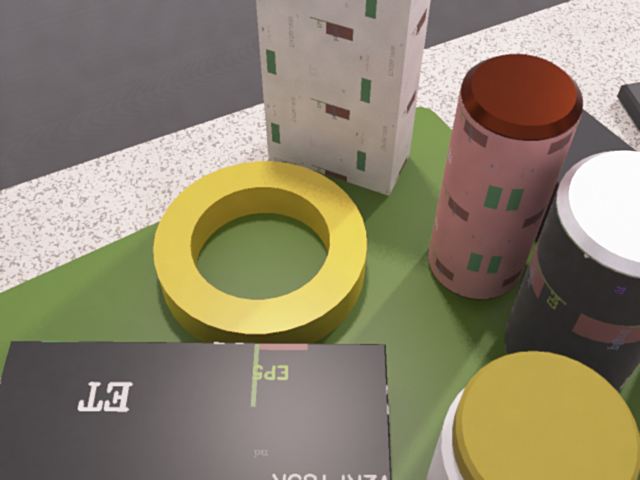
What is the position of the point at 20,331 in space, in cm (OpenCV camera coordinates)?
(-16.0, 4.9, 42.3)

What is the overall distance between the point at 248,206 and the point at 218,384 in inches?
5.21

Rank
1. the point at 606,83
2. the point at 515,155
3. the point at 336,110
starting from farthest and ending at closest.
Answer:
the point at 606,83, the point at 336,110, the point at 515,155

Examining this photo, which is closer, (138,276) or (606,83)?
(138,276)

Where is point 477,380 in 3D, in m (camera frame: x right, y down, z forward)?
(0.059, 0.052, 0.294)

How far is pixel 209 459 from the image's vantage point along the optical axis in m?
0.34

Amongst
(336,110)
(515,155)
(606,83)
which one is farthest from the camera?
(606,83)

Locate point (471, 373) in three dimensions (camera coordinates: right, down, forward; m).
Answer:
(0.078, 0.069, 0.408)

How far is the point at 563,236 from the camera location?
1.046ft

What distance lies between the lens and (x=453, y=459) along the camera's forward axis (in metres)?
0.29

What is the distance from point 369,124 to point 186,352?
6.35 inches

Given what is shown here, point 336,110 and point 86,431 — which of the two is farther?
point 336,110

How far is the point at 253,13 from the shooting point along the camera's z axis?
867mm

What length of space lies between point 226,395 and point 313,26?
7.38 inches

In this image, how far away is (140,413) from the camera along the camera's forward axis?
0.35m

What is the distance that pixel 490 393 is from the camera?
0.956ft

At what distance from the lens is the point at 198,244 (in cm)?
44.8

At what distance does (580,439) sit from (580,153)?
0.639ft

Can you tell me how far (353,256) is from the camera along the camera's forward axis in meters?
0.42

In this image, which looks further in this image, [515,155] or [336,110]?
[336,110]

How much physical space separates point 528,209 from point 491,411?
0.12m

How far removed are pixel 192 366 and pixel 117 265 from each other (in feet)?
0.35

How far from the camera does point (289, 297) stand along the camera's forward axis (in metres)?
0.41
